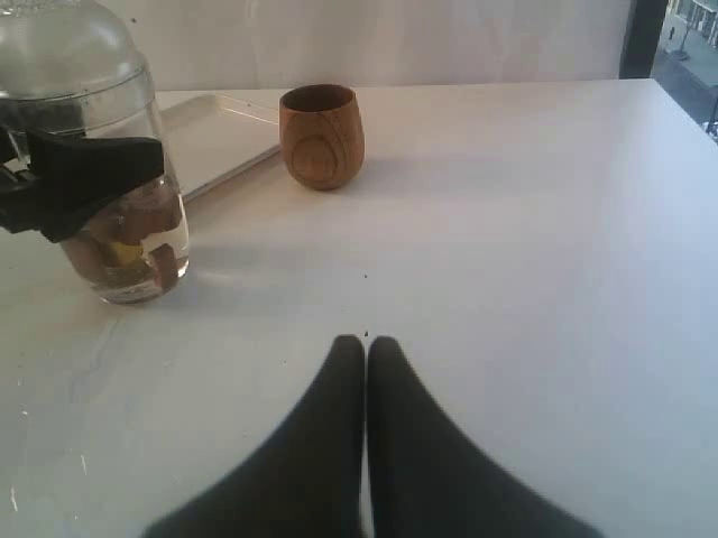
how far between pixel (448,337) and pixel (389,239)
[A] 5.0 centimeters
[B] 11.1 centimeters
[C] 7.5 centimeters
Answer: B
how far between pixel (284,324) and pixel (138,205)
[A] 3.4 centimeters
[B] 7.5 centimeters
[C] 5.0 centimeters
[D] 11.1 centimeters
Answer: D
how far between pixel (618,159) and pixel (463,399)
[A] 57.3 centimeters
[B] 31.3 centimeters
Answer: B
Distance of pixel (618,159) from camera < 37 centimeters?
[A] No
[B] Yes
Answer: A
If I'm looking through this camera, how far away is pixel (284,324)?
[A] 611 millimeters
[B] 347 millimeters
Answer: B
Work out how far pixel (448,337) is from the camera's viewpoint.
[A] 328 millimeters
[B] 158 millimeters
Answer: A
